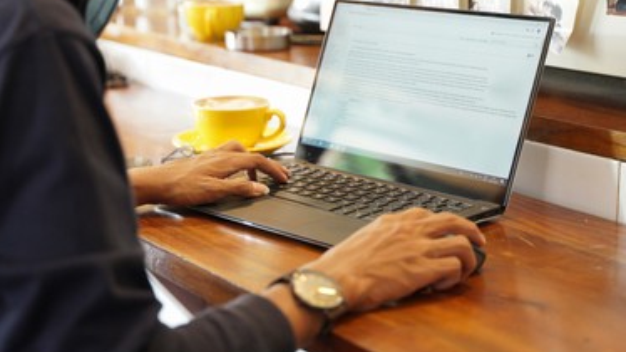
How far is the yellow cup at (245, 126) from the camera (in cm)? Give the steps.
Edges: (194, 122), (286, 122)
True size ≈ 11.9 cm
Size in the image = 286 - 194 = 92 px
Focal length ≈ 1550 px
Distance from the camera = focal length · true size / size in the image = 1550 · 11.9 / 92 = 200.5 cm
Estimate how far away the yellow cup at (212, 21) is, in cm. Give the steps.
Edges: (181, 17), (243, 17)
True size ≈ 9.7 cm
Size in the image = 243 - 181 = 62 px
Distance from the camera = focal length · true size / size in the image = 1550 · 9.7 / 62 = 242.5 cm
